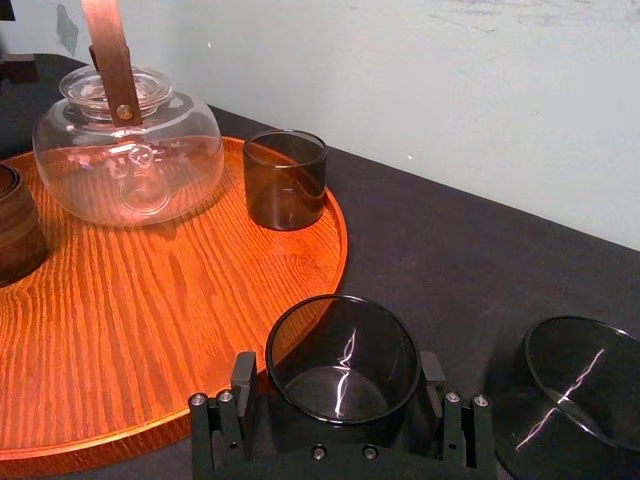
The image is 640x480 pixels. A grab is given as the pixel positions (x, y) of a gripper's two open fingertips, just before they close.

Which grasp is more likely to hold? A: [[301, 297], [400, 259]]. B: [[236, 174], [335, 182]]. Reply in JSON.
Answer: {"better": "B", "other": "off_balance"}

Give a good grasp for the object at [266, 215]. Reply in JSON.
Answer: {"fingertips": [[240, 195], [333, 173]]}

